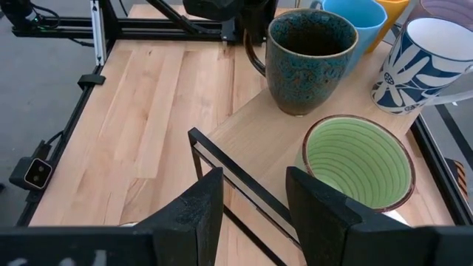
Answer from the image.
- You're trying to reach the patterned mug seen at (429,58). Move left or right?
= right
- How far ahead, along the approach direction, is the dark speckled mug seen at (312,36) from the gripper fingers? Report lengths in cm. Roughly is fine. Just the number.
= 24
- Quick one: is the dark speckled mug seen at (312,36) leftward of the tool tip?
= No
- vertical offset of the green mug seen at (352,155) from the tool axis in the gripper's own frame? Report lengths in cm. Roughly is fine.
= down: 4
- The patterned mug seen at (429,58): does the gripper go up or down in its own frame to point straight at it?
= up
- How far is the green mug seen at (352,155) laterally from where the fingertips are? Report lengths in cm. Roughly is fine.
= right: 10
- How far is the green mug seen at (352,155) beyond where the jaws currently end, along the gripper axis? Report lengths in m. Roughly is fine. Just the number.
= 0.11
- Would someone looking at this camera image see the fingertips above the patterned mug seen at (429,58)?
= No
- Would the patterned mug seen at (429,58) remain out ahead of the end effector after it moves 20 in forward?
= No
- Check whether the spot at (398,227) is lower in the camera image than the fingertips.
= Yes
